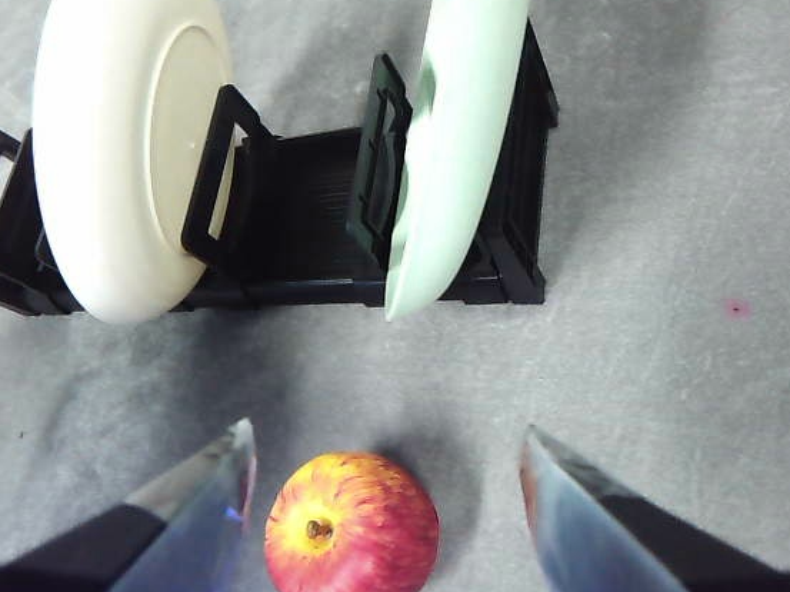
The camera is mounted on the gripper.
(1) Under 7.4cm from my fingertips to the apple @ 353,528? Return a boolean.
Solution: False
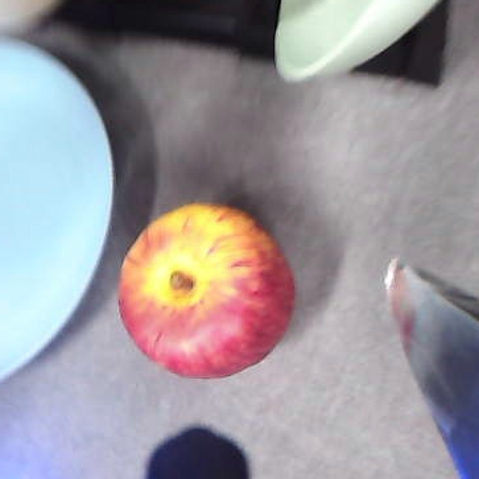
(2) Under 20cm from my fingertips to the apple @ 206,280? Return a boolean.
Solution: True
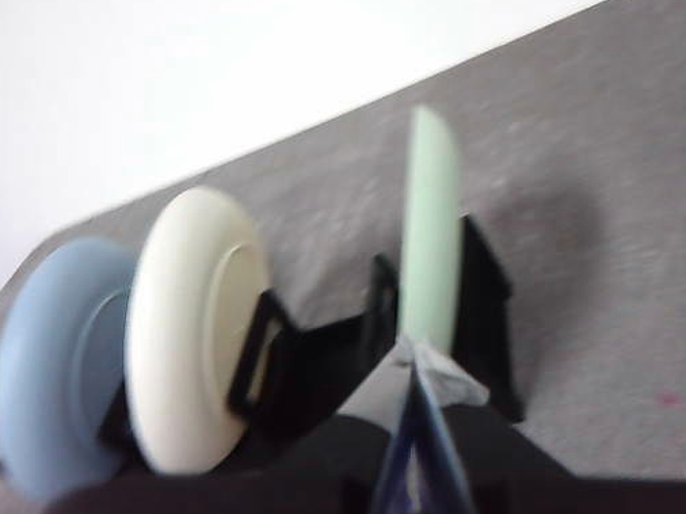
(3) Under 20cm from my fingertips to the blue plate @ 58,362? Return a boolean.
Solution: False
